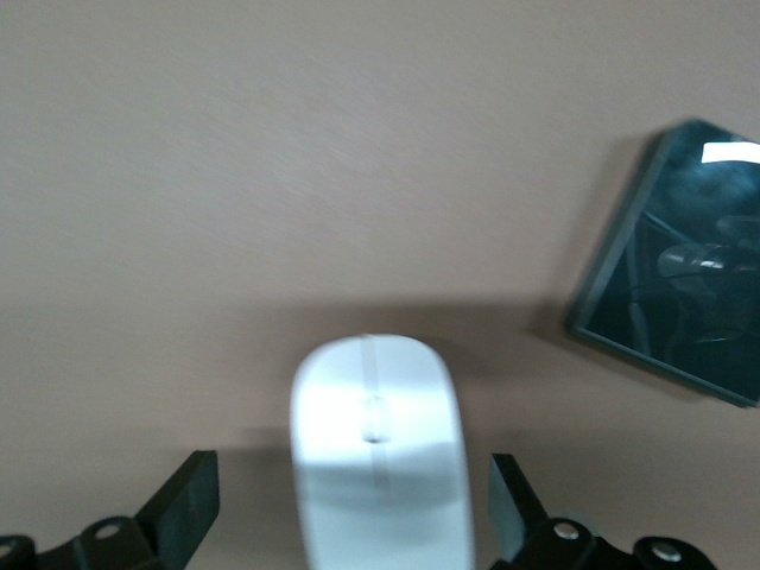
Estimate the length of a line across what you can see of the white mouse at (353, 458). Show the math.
Physical span ≈ 6.1 cm
Endpoints: (294, 464), (463, 447)
Span in pixels = √((463 - 294)² + (464 - 447)²) = 170 px
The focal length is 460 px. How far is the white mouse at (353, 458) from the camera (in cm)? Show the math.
Depth = focal length · physical span / span in pixels = 460 · 6.1 / 170 = 16.5 cm
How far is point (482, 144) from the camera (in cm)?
17.4
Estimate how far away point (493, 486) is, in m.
0.14
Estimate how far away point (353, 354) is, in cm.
17.0
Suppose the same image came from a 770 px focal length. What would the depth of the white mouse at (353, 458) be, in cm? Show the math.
Depth = focal length · physical span / span in pixels = 770 · 6.1 / 170 = 27.6 cm
